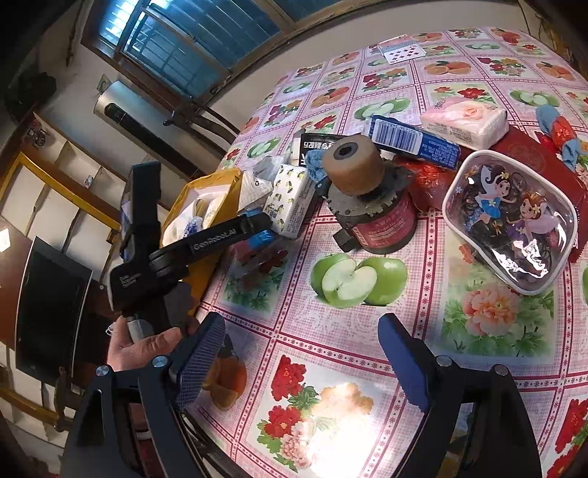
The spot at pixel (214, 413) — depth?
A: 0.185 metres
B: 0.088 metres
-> A
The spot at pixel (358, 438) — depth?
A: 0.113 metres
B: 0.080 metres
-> A
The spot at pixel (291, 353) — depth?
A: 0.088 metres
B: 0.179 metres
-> B
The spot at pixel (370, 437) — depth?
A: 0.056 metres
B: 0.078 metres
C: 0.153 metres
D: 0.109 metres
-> D
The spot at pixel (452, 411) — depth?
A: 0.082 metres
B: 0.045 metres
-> B
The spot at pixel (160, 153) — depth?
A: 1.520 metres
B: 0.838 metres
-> A
